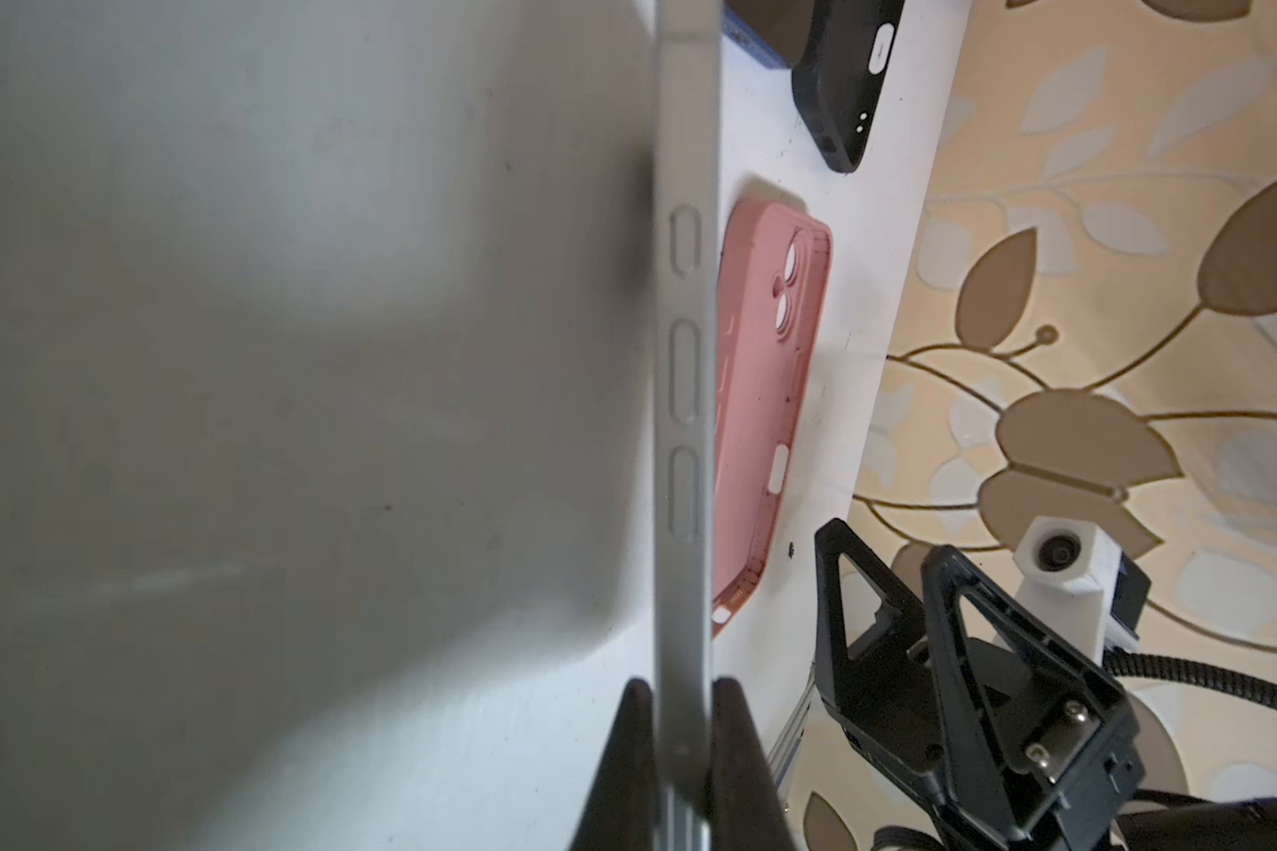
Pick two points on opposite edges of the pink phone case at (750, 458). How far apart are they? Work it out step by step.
True size ≈ 15.4 cm
Opposite edges: (731, 617), (782, 204)
Size in the image = √((782 − 731)² + (617 − 204)²) = 416 px
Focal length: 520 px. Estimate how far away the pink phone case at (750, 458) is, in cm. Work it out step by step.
Depth = focal length × true size ÷ size in the image = 520 × 15.4 ÷ 416 = 19.2 cm
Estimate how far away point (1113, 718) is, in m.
0.19
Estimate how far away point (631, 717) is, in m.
0.08
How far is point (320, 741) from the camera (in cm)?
8.0
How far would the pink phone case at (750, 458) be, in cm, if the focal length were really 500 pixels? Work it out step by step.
Depth = focal length × true size ÷ size in the image = 500 × 15.4 ÷ 416 = 18.5 cm
